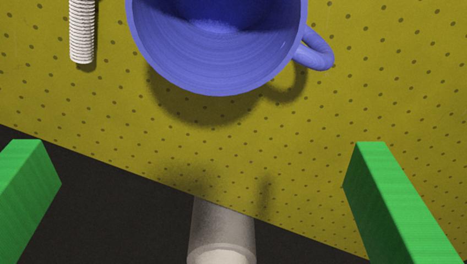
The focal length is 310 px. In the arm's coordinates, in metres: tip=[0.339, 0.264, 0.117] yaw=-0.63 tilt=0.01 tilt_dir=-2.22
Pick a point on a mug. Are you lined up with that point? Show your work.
Mug: pixel (224, 42)
Going straight down, the gripper lands at: (217, 17)
Gap right in the picture: about 0.005 m
Gap up in the picture: about -0.011 m
Picture right, in the arm's axes = (cos(yaw), sin(yaw)) = (cos(-0.63), sin(-0.63)) = (0.808, -0.589)
Picture up, in the arm's axes = (-sin(yaw), cos(yaw)) = (0.589, 0.808)
Move = gap right * picture right + gap up * picture up = 0.005 * (0.808, -0.589) + (-0.011) * (0.589, 0.808) = (-0.002, -0.012) m
Goal = tip + move = (0.339, 0.264) + (-0.002, -0.012) = (0.337, 0.252) m
Distance to move = sqrt((-0.002)^2 + (-0.012)^2) = 0.012 m
Lined up (within 0.02 m)? 0.012 < 0.02, so yes
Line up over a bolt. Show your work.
Bolt: pixel (81, 30)
Going straight down, the gripper lands at: (217, 17)
Gap right in the picture: about -0.093 m
Gap up in the picture: about -0.005 m
Picture right, in the arm's axes = (cos(yaw), sin(yaw)) = (cos(-0.63), sin(-0.63)) = (0.808, -0.589)
Picture up, in the arm's axes = (-sin(yaw), cos(yaw)) = (0.589, 0.808)
Move = gap right * picture right + gap up * picture up = -0.093 * (0.808, -0.589) + (-0.005) * (0.589, 0.808) = (-0.078, 0.051) m
Goal = tip + move = (0.339, 0.264) + (-0.078, 0.051) = (0.261, 0.315) m
Distance to move = sqrt((-0.078)^2 + 0.051^2) = 0.093 m
Lined up already (within 0.02 m)? 0.093 >= 0.02, so no
